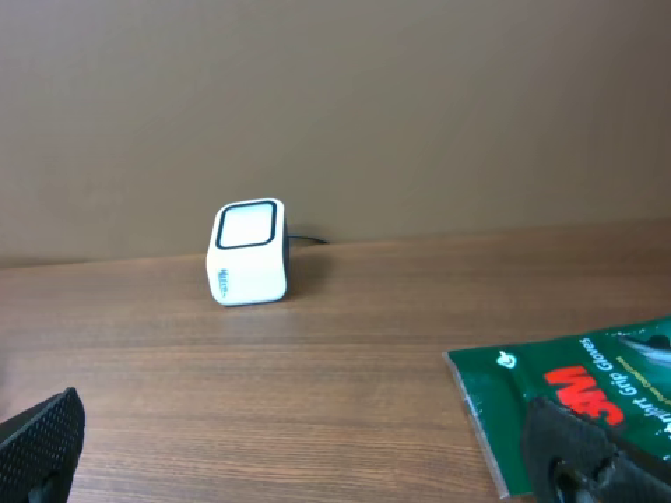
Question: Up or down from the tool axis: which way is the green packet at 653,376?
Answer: down

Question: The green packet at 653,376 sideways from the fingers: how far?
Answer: 0.238 metres to the right

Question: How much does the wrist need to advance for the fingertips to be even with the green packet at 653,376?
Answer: 0.173 metres

